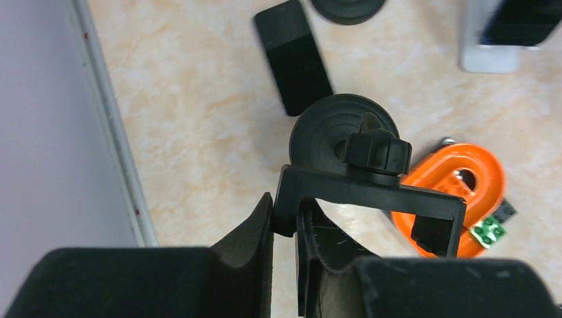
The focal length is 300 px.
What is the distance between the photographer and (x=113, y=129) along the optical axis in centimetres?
43.8

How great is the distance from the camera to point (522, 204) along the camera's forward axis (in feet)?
1.234

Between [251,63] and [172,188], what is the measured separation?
20.5 centimetres

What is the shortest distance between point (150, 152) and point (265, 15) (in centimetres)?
24.5

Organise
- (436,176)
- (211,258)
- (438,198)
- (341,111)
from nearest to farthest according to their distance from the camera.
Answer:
(211,258) → (438,198) → (341,111) → (436,176)

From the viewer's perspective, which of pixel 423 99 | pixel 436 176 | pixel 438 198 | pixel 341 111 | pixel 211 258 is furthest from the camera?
pixel 423 99

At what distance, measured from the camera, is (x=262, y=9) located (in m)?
0.408

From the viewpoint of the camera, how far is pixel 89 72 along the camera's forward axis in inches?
17.54

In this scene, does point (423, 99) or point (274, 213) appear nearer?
point (274, 213)

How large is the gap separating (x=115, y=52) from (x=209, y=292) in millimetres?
490

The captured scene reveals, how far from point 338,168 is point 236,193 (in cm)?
16.7

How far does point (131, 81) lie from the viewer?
43.0 cm

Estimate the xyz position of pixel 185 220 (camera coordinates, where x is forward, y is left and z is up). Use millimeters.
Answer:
(425, 134, -86)

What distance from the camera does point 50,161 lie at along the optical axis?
36.7 centimetres

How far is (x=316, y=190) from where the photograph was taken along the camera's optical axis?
0.117 m

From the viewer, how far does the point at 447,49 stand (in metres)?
0.383

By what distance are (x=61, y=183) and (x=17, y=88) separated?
117 millimetres

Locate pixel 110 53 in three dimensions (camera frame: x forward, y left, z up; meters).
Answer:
(0.433, 0.243, 0.150)

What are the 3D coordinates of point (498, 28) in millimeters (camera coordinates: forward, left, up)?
(316, -235, 141)

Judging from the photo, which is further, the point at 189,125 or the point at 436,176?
the point at 189,125

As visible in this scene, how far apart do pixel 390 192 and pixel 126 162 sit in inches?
16.40

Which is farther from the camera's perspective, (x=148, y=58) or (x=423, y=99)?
(x=148, y=58)

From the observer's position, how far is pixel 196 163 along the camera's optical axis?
42.2cm
